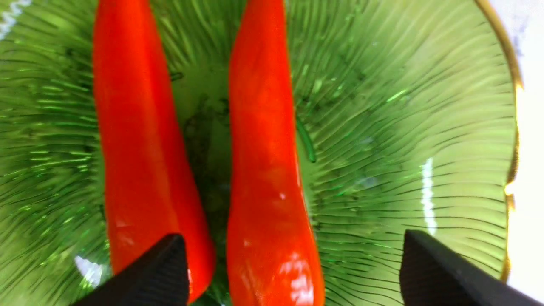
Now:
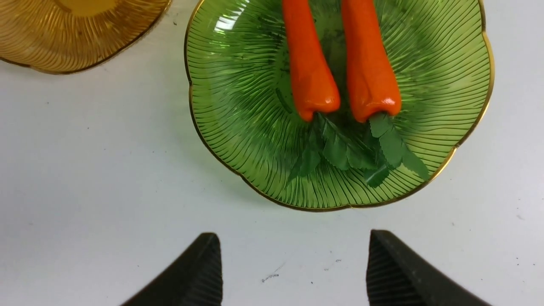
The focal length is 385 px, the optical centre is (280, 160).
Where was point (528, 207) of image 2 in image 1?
out of view
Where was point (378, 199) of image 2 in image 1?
out of view
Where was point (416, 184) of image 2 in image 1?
out of view
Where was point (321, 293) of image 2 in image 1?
out of view
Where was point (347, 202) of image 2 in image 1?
out of view
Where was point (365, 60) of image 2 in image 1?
[269, 216]
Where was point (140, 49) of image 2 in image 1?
out of view
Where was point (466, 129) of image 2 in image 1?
out of view
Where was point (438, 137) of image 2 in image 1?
out of view
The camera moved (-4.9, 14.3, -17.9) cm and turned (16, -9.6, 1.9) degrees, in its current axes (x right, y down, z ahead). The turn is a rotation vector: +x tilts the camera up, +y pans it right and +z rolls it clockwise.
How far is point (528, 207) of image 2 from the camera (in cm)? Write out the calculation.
Match in image 1: out of view, so can't triangulate
Estimated depth ≈ 32.4 cm
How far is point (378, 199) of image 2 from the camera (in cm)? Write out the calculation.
Match in image 1: out of view, so can't triangulate
Estimated depth ≈ 30.9 cm
